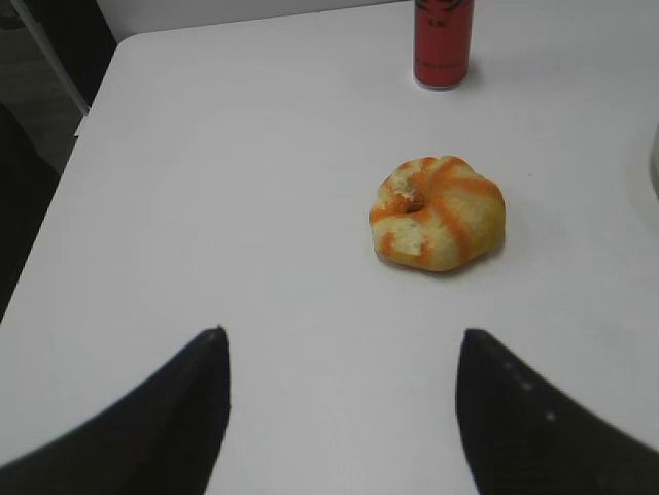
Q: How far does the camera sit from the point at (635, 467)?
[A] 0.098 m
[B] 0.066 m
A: B
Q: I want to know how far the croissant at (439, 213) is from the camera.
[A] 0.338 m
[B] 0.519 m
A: A
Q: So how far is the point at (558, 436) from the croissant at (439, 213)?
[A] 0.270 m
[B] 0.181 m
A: A
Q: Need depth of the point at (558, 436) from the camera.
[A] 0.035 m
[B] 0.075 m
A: B
